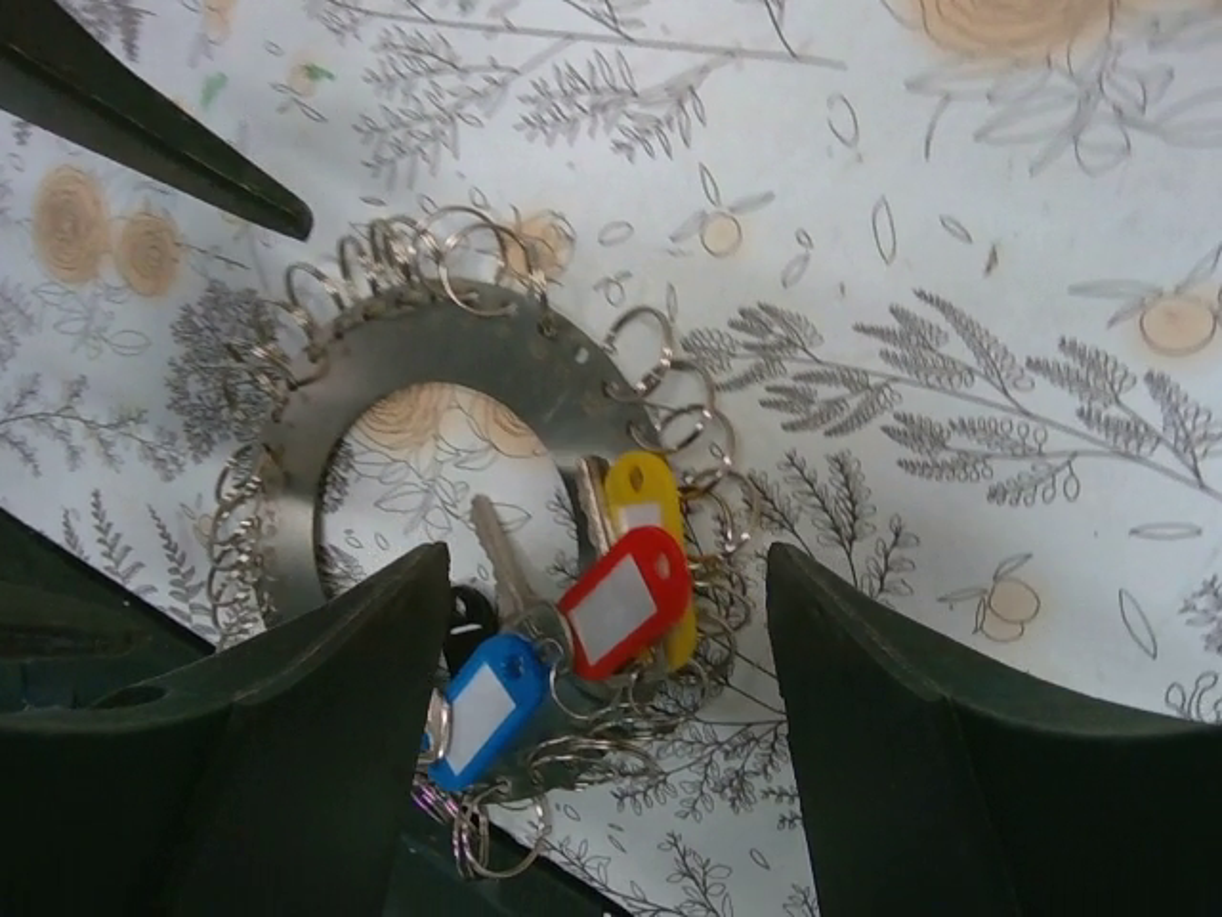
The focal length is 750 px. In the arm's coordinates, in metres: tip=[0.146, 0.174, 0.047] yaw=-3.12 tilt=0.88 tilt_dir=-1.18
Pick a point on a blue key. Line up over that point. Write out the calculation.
Blue key: at (499, 688)
Going straight down, the gripper lands at: (631, 551)
Gap right in the picture ≈ -0.040 m
Gap up in the picture ≈ -0.039 m
Picture right, in the arm's axes = (cos(yaw), sin(yaw)) = (cos(-3.12), sin(-3.12)) = (-1.000, -0.022)
Picture up, in the arm's axes = (-sin(yaw), cos(yaw)) = (0.022, -1.000)
Move = gap right × picture right + gap up × picture up = -0.040 × (-1.000, -0.022) + (-0.039) × (0.022, -1.000) = (0.039, 0.040) m
Goal = tip + move = (0.146, 0.174) + (0.039, 0.040) = (0.185, 0.214) m
Distance to move = √(0.039² + 0.040²) = 0.056 m
Already lined up (within 0.02 m)? 0.056 ≥ 0.02, so no
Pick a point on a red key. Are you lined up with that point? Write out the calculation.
Red key: at (634, 593)
Going straight down, the gripper lands at: (631, 551)
Gap right in the picture ≈ 0.001 m
Gap up in the picture ≈ -0.009 m
Picture right, in the arm's axes = (cos(yaw), sin(yaw)) = (cos(-3.12), sin(-3.12)) = (-1.000, -0.022)
Picture up, in the arm's axes = (-sin(yaw), cos(yaw)) = (0.022, -1.000)
Move = gap right × picture right + gap up × picture up = 0.001 × (-1.000, -0.022) + (-0.009) × (0.022, -1.000) = (-0.001, 0.009) m
Goal = tip + move = (0.146, 0.174) + (-0.001, 0.009) = (0.145, 0.183) m
Distance to move = √((-0.001)² + 0.009²) = 0.009 m
Lined up (within 0.02 m)? 0.009 < 0.02, so yes
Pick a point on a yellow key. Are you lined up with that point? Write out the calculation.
Yellow key: at (638, 486)
Going straight down, the gripper lands at: (631, 551)
Gap right in the picture ≈ -0.002 m
Gap up in the picture ≈ 0.013 m
Picture right, in the arm's axes = (cos(yaw), sin(yaw)) = (cos(-3.12), sin(-3.12)) = (-1.000, -0.022)
Picture up, in the arm's axes = (-sin(yaw), cos(yaw)) = (0.022, -1.000)
Move = gap right × picture right + gap up × picture up = -0.002 × (-1.000, -0.022) + 0.013 × (0.022, -1.000) = (0.002, -0.013) m
Goal = tip + move = (0.146, 0.174) + (0.002, -0.013) = (0.148, 0.161) m
Distance to move = √(0.002² + (-0.013)²) = 0.013 m
Lined up (within 0.02 m)? 0.013 < 0.02, so yes
